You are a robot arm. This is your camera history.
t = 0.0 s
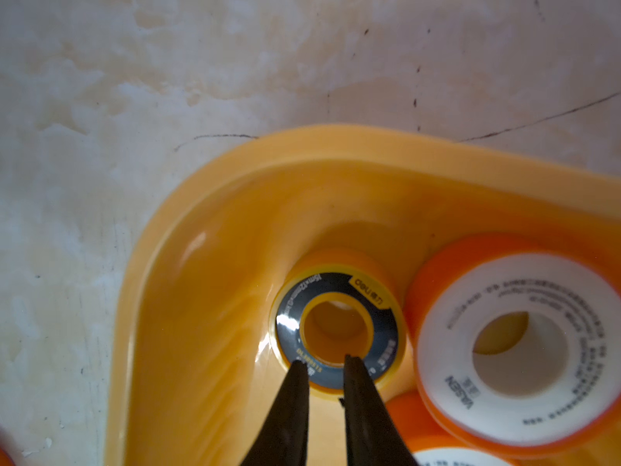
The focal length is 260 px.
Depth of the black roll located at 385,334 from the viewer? 9.9 cm.
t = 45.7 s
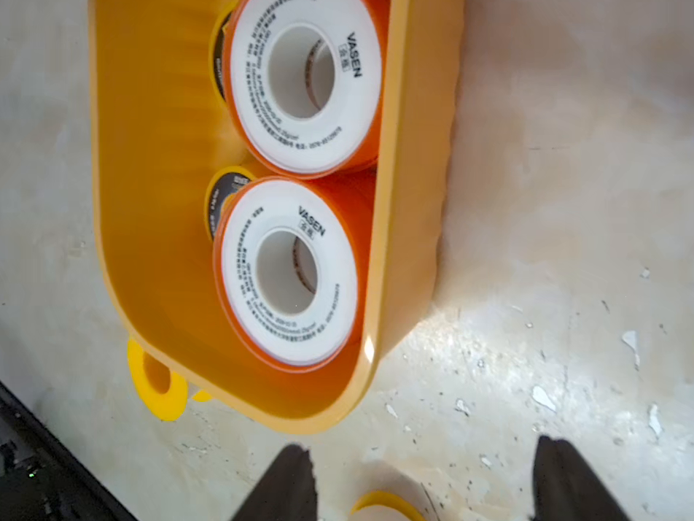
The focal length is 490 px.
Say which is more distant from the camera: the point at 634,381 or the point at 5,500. The point at 5,500.
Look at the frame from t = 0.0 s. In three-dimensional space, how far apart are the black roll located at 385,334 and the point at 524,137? 9.2 cm.
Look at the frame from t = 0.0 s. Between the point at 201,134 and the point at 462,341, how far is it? 13.3 cm.
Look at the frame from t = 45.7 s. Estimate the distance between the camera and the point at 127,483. 43.1 cm.
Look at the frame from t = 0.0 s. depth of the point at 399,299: 10.5 cm.
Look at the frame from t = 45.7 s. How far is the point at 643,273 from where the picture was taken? 16.2 cm.
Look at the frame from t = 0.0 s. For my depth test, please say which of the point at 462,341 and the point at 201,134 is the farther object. The point at 201,134.
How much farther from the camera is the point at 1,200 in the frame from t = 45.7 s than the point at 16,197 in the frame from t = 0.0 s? 34.1 cm.
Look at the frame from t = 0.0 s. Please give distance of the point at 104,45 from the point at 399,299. 16.8 cm.
